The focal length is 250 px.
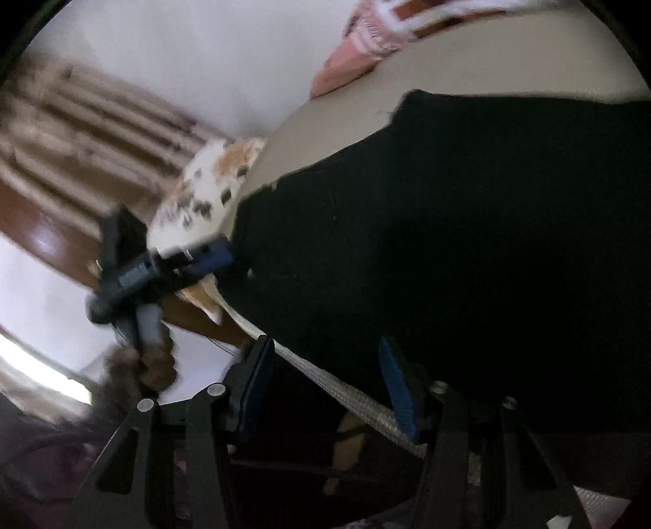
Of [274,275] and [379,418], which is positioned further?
[274,275]

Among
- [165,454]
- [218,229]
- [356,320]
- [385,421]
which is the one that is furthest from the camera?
[218,229]

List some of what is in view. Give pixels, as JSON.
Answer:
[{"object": "jeans", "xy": [467, 227]}]

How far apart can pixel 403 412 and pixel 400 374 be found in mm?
17

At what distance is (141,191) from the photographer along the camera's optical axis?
32.79 inches

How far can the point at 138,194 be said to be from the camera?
828 millimetres

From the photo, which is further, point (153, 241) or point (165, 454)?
point (153, 241)

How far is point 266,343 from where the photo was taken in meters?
0.106

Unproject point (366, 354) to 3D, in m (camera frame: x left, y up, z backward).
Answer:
(-0.024, -0.046, -0.131)

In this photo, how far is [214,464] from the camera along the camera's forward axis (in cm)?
4.2

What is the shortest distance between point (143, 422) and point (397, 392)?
0.089m

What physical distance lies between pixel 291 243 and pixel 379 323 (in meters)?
0.130

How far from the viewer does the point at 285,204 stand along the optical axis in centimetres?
28.5

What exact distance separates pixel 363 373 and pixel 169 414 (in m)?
0.099

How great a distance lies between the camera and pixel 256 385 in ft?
0.271

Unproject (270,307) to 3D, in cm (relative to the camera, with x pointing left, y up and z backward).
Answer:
(4.5, -3.2, -21.3)

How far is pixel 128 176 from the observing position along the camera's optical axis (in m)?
0.794

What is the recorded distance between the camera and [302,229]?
23.1cm
